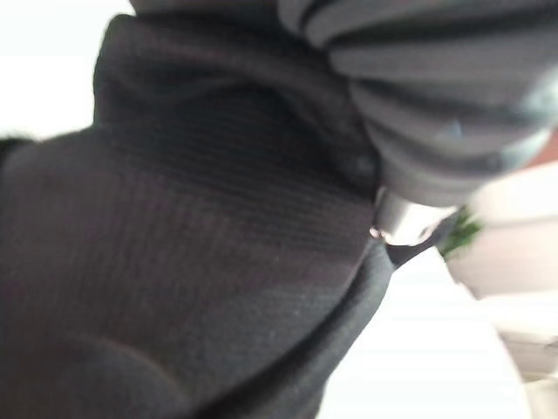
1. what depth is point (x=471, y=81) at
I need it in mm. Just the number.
49
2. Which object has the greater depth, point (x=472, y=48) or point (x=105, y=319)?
point (x=105, y=319)
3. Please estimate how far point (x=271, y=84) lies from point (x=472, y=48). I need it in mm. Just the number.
44
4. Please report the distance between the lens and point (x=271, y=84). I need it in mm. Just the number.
71
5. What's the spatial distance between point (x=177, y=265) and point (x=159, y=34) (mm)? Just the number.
57
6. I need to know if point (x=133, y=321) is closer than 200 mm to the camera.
yes
